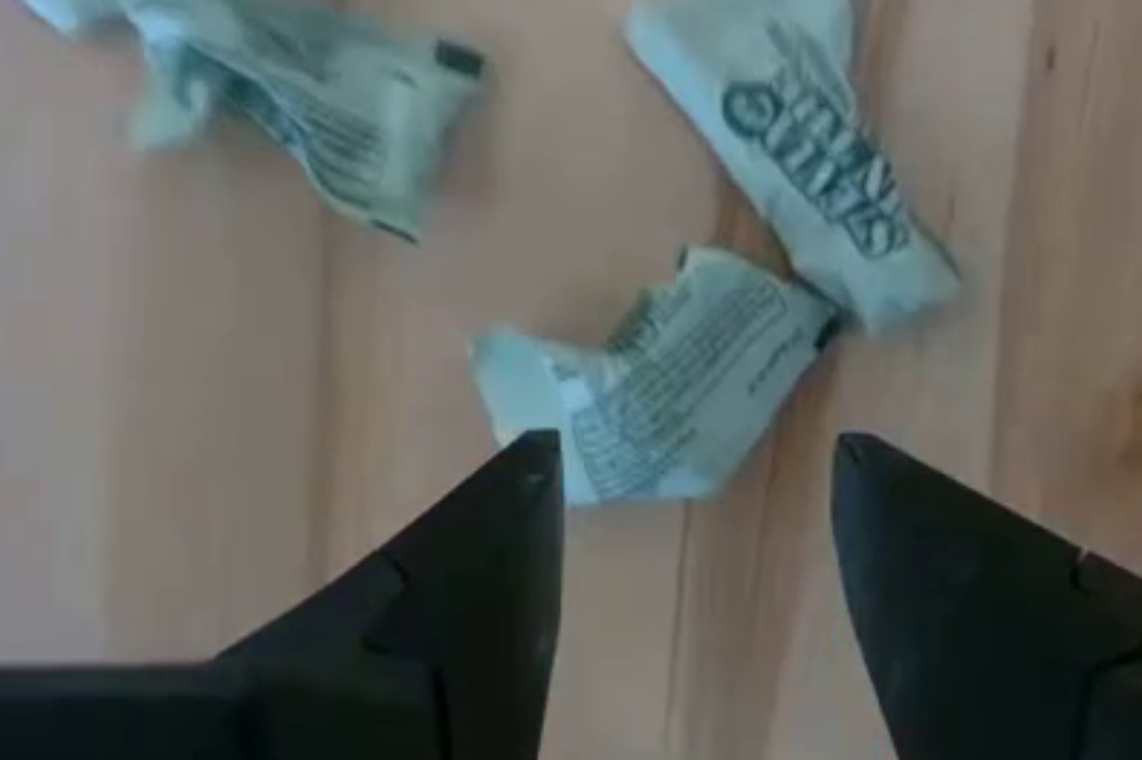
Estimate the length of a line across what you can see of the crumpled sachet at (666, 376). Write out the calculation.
Actual span ~ 2.9 cm
Edges: (636, 302), (713, 490)
Span in pixels = sqrt((713 - 636)**2 + (490 - 302)**2) = 203 px
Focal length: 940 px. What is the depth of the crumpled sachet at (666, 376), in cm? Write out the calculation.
Depth = focal length * actual span / span in pixels = 940 * 2.9 / 203 = 13.4 cm
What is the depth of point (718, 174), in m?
0.13
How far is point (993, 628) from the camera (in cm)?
7.0
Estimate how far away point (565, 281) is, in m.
0.14
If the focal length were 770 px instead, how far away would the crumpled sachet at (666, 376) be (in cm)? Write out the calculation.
Depth = focal length * actual span / span in pixels = 770 * 2.9 / 203 = 11.0 cm
